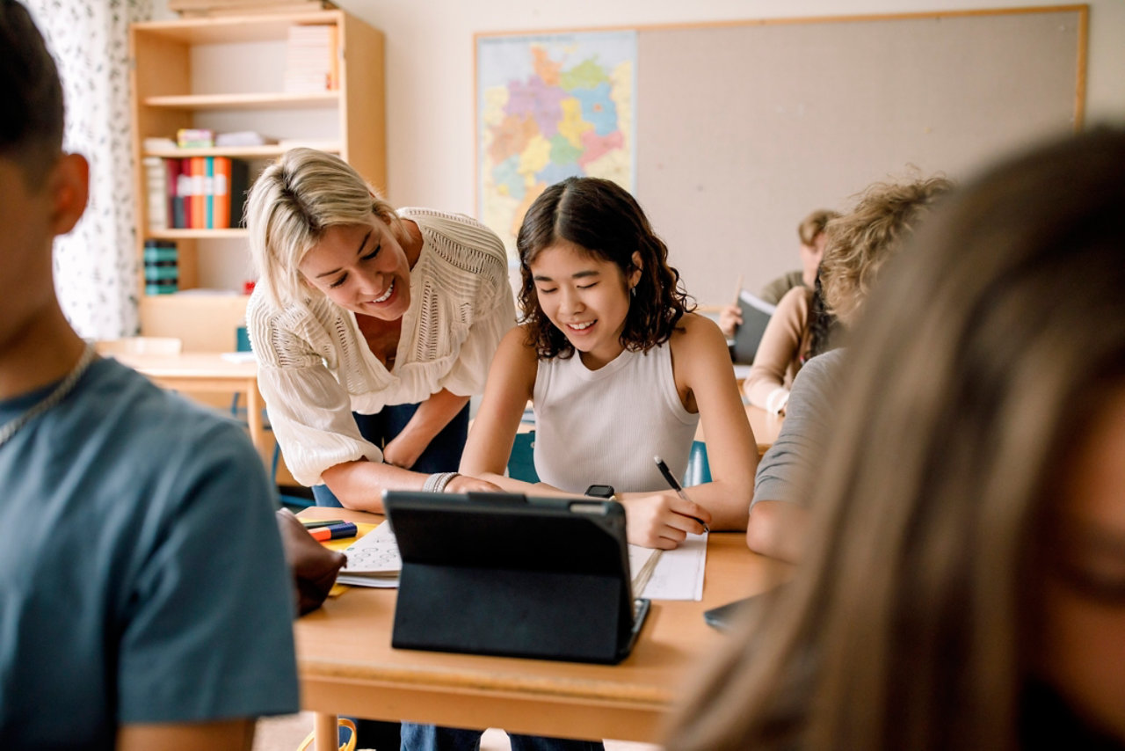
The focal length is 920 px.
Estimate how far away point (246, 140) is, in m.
4.344
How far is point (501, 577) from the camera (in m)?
0.954
